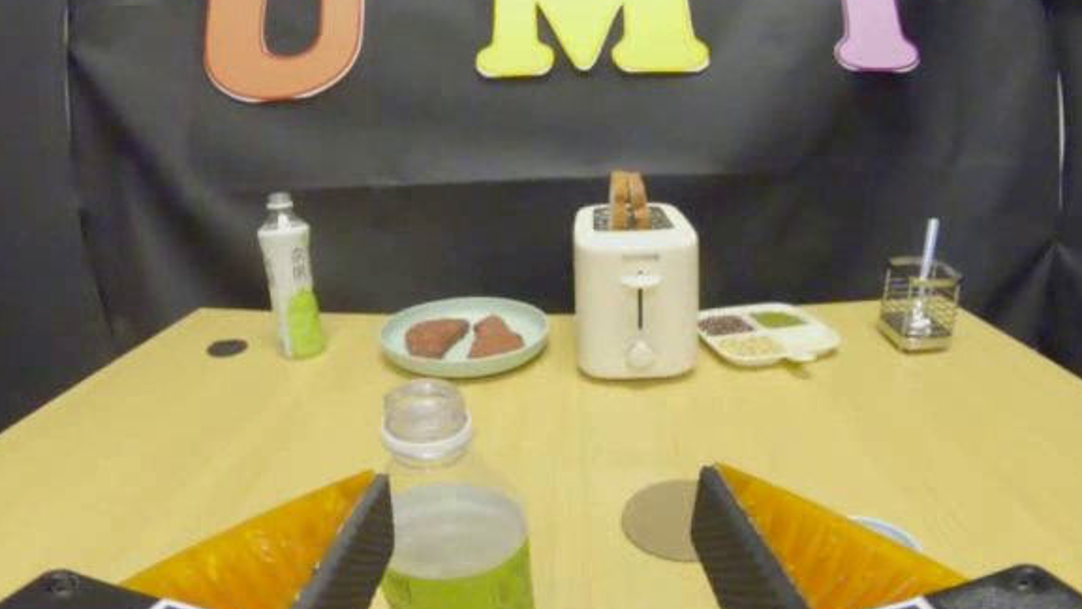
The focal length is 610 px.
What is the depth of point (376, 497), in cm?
13.2
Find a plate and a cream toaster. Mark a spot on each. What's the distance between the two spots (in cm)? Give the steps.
Plate: at (468, 309), depth ~ 77.9 cm
Cream toaster: at (635, 262), depth ~ 55.7 cm
Gap across the image ~ 20.0 cm
Depth gap = 77.9 - 55.7 = 22.2 cm
Total distance = sqrt(gap across the image**2 + depth gap**2) = sqrt(20.0**2 + 22.2**2) = 29.9 cm
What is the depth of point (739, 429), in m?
0.47
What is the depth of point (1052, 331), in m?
0.83
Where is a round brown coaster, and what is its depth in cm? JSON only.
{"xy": [660, 506], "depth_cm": 36.6}
